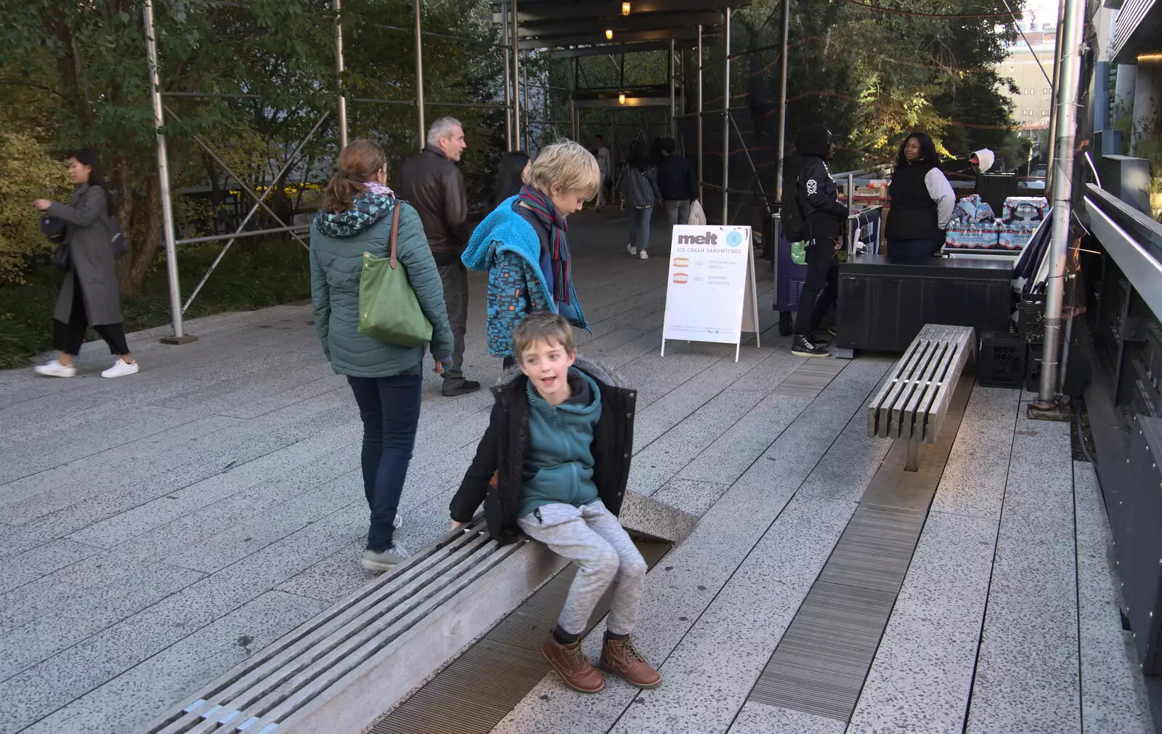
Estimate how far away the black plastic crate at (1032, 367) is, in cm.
687.1
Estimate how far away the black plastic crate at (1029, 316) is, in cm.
702.7
